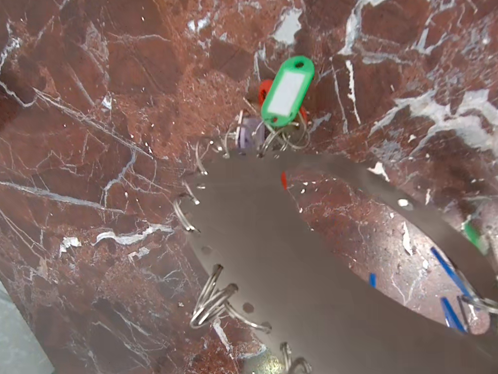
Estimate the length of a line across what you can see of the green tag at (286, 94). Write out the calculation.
Actual span ≈ 4.0 cm
Opposite edges: (272, 126), (304, 56)
Apparent span = √((304 - 272)² + (126 - 56)²) = 77 px
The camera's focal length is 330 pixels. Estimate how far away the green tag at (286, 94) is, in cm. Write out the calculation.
Depth = focal length × actual span / apparent span = 330 × 4.0 / 77 = 17.1 cm
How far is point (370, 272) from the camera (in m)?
0.25
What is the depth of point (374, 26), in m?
0.19
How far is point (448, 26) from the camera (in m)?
0.17
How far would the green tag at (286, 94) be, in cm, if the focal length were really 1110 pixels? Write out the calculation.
Depth = focal length × actual span / apparent span = 1110 × 4.0 / 77 = 57.7 cm
